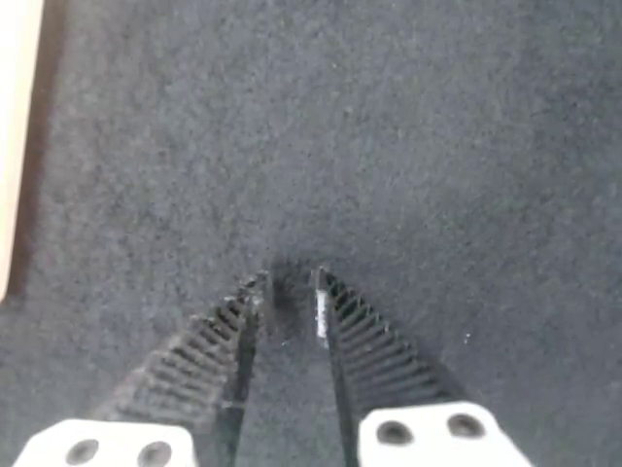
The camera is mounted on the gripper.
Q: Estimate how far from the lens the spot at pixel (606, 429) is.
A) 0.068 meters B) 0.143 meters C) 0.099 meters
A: B) 0.143 meters
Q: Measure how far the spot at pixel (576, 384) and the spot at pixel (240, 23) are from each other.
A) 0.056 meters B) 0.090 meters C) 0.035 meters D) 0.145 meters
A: D) 0.145 meters
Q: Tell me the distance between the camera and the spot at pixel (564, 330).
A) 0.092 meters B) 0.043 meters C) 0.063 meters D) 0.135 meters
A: D) 0.135 meters
